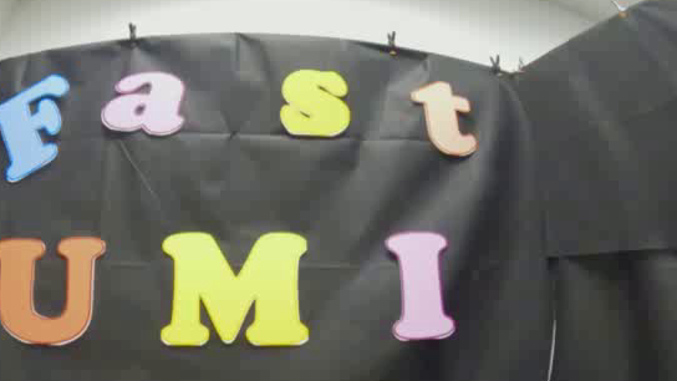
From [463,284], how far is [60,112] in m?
1.260

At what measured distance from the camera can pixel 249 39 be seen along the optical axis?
1250 millimetres

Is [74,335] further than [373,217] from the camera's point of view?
No

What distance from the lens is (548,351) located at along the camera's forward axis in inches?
39.55

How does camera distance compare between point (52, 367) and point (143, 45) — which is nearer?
point (52, 367)

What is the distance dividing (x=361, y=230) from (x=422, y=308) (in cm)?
27.8

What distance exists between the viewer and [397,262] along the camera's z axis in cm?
103.4

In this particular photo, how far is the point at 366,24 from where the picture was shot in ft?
4.776

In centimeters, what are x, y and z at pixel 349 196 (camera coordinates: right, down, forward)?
(2.9, 1.6, 110.0)

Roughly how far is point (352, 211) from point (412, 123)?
40.9cm

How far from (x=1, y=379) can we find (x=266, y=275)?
2.460 feet

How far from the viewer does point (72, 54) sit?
39.84 inches

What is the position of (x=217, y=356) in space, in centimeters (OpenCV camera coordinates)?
(-27.7, 43.4, 82.3)

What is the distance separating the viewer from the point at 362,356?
901 millimetres

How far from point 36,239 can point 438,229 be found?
1.068 metres

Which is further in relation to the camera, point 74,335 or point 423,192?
point 423,192

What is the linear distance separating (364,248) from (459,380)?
478 mm

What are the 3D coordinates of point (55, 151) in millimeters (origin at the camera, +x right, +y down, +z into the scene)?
(-740, -175, 896)

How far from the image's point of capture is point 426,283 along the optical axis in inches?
40.21

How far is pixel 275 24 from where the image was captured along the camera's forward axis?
4.408 ft

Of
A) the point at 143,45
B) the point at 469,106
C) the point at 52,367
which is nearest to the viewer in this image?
the point at 52,367

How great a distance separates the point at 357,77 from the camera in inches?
50.89

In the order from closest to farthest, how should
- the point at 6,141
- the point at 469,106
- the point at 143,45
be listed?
the point at 6,141, the point at 143,45, the point at 469,106
